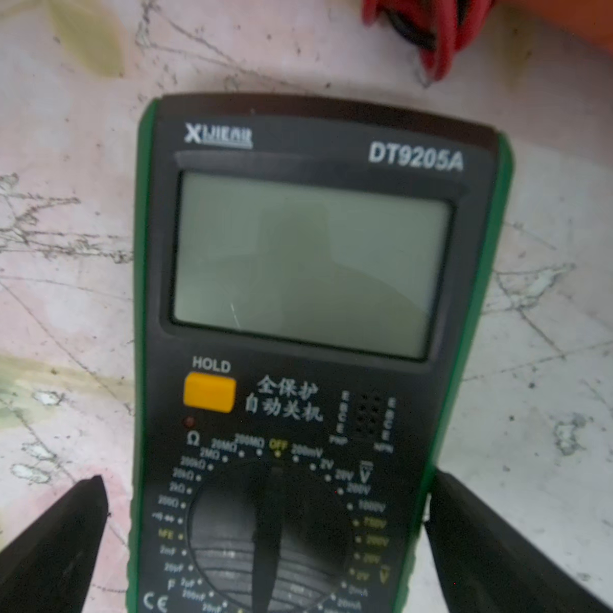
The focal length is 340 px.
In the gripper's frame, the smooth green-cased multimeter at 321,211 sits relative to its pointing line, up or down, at 0.07 m up.
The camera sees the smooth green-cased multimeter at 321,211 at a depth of 0.08 m.
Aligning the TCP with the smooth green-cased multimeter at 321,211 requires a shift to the right.
